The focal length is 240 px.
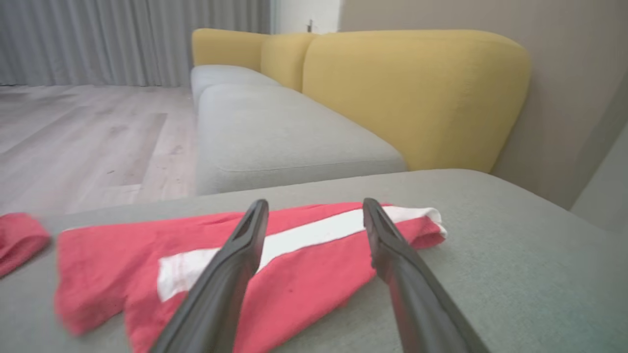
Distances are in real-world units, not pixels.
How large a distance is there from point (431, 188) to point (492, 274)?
7.82 inches

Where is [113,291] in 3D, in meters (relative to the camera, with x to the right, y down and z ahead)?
(-0.149, 0.078, 0.171)

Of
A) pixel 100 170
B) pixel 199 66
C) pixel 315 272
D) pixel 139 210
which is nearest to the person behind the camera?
pixel 315 272

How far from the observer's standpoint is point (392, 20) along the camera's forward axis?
1.196 metres

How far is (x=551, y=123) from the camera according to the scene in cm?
65.9

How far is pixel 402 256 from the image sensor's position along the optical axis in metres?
0.076

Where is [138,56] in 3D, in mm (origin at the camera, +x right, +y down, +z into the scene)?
(-2054, -1535, 2709)

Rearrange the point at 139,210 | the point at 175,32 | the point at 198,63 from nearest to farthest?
the point at 139,210
the point at 198,63
the point at 175,32

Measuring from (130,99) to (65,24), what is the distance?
1254mm

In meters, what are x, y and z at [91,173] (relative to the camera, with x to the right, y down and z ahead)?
(-1.005, -0.060, 1.043)

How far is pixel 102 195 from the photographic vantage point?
0.917m

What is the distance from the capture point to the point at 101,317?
0.548 feet

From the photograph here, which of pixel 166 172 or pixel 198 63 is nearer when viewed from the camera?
pixel 166 172

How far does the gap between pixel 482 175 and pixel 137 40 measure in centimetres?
361.7

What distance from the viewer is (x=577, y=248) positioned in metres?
0.316

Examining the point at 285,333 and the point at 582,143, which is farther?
the point at 582,143

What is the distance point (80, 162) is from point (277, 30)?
2558 millimetres

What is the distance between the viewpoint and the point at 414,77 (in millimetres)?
715

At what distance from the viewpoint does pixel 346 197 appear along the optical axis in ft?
1.221

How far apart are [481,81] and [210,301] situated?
757 millimetres

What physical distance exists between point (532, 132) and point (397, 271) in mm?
913

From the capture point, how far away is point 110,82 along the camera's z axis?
273.6 cm
